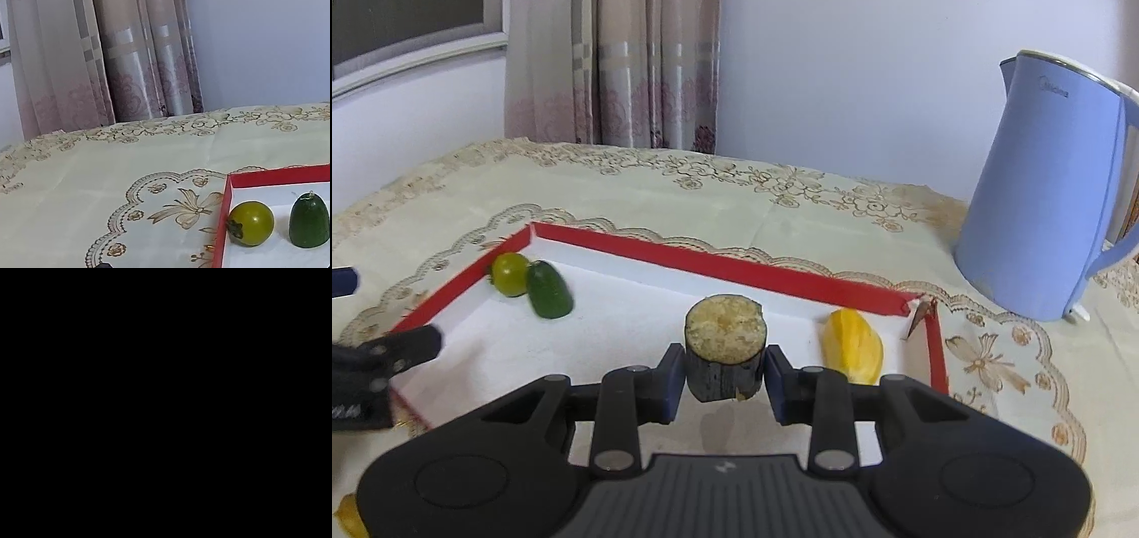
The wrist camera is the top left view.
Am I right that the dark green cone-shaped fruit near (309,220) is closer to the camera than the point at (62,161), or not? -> yes
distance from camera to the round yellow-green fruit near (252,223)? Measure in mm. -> In this image, the depth of the round yellow-green fruit near (252,223) is roughly 230 mm.
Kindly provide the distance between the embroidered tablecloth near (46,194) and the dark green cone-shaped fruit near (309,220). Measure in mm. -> The actual distance between the embroidered tablecloth near (46,194) and the dark green cone-shaped fruit near (309,220) is close to 334 mm.
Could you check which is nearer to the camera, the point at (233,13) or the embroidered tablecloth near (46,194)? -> In the comparison between the point at (233,13) and the embroidered tablecloth near (46,194), the closer to the camera is the embroidered tablecloth near (46,194).
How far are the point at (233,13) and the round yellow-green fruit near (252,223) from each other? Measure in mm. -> The real-world distance between the point at (233,13) and the round yellow-green fruit near (252,223) is approximately 1114 mm.
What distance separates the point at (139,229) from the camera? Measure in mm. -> The distance from the camera to the point at (139,229) comes out to 300 mm.
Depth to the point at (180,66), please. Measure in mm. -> The distance from the camera to the point at (180,66) comes out to 1131 mm.
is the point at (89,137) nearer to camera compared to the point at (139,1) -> yes
